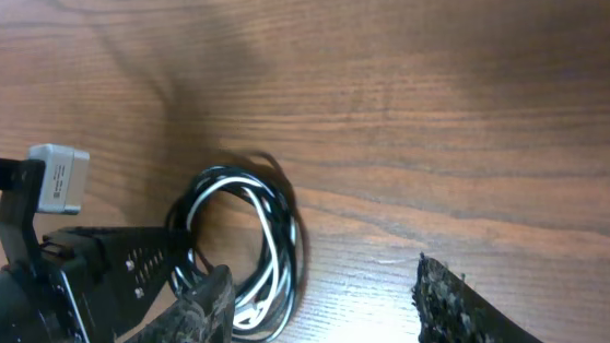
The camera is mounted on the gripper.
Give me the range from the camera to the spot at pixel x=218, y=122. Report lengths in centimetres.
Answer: Roughly 30.6 cm
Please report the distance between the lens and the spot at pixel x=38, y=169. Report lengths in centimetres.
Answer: Roughly 21.4 cm
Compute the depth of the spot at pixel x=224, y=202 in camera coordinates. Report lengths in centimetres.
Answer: Roughly 29.9 cm
